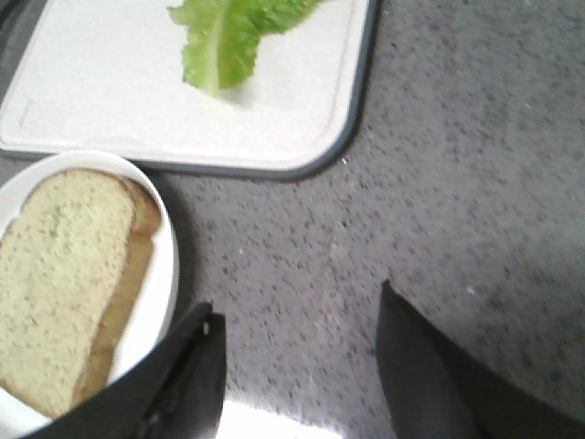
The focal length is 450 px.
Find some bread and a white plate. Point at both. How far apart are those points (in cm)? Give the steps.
Bread: pixel (76, 251), depth ≈ 27.6 cm
White plate: pixel (153, 310), depth ≈ 26.4 cm
Offset in the image plane ≈ 6.0 cm
Depth offset = 27.6 − 26.4 = 1.2 cm
Distance = √(offset in the image plane² + depth offset²) = √(6.0² + 1.2²) = 6.1 cm
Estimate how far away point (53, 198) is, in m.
0.30
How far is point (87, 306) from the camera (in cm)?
26.0
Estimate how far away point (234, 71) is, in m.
0.30
